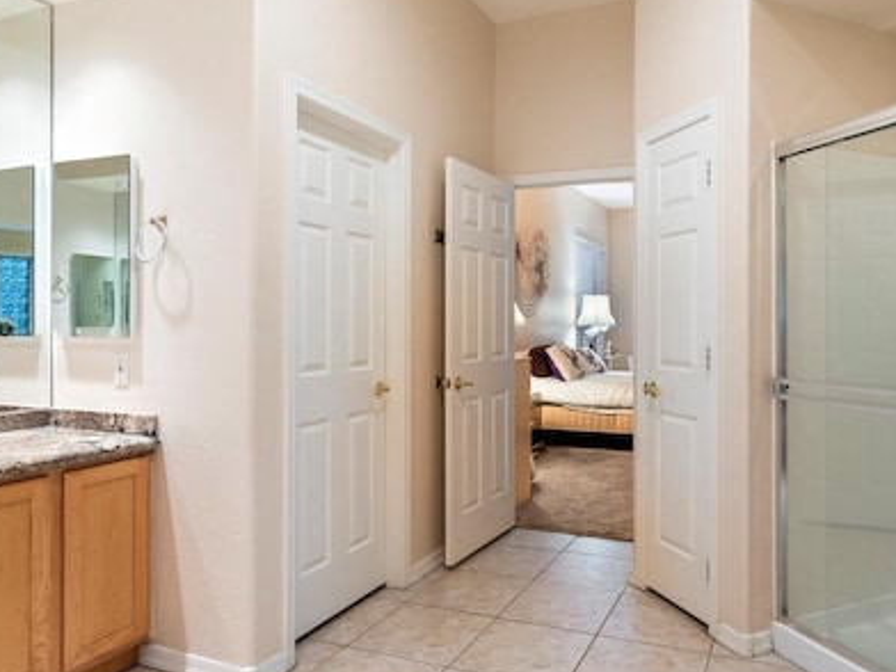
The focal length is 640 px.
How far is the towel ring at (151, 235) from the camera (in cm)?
235.5
